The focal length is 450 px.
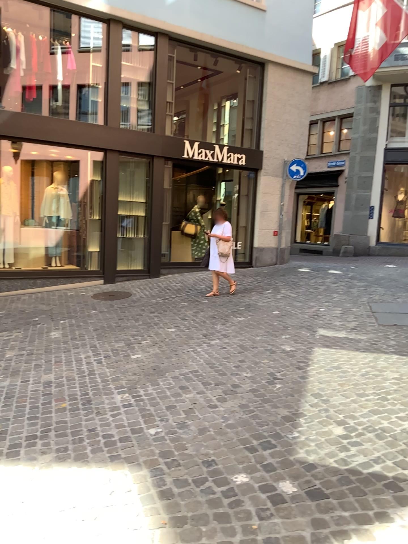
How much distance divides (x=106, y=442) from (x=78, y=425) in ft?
1.18

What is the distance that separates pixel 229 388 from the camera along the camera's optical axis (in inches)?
149

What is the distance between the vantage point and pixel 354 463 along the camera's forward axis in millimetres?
2592

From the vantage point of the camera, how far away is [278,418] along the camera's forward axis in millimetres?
3191

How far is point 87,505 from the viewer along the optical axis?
7.64ft

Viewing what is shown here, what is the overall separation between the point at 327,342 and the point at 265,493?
2.79 m

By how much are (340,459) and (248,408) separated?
88cm

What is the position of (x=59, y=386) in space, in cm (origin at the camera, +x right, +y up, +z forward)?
(-129, -103, 399)

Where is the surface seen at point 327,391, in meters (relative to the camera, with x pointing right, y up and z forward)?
(0.98, -0.97, 3.61)

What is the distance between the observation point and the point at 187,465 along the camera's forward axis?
8.75 ft

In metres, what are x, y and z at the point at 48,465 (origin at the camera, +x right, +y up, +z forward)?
(-0.94, -1.18, 2.72)

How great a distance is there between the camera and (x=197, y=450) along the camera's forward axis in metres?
2.82

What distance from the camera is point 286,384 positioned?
3.81 meters

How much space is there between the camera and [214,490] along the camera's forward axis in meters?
2.41

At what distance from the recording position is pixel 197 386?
12.7 ft
